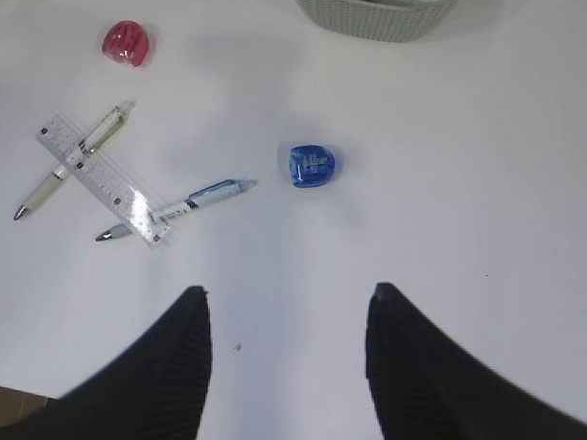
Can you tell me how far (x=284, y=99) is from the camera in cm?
44.3

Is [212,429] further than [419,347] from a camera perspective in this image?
Yes

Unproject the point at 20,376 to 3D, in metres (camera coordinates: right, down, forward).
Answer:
(-0.239, 0.137, 0.420)

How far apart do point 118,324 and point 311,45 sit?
1.028 ft

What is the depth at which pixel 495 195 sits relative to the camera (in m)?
0.420

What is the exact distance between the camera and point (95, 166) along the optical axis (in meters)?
0.436

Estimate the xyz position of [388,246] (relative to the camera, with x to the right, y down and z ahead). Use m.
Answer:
(0.084, 0.024, 0.419)

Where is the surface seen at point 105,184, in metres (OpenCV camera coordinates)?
(-0.175, -0.033, 0.436)

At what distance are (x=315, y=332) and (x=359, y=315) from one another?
0.041 metres

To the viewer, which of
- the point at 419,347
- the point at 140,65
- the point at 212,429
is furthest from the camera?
the point at 140,65

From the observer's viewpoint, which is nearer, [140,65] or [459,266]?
[459,266]

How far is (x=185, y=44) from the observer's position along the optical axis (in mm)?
455

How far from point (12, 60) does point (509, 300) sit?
51.6 cm

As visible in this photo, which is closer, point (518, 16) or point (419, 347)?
point (419, 347)

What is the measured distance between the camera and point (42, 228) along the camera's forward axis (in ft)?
1.433

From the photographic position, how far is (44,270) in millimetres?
432

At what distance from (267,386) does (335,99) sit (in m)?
0.265

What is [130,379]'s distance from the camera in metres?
0.078

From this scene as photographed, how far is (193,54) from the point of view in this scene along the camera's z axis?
1.488ft

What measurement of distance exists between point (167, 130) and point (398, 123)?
0.217 metres

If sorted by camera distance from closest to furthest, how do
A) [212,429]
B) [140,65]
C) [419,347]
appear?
[419,347], [212,429], [140,65]

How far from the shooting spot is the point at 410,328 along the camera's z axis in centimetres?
9.4

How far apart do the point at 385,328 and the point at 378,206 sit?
0.329m
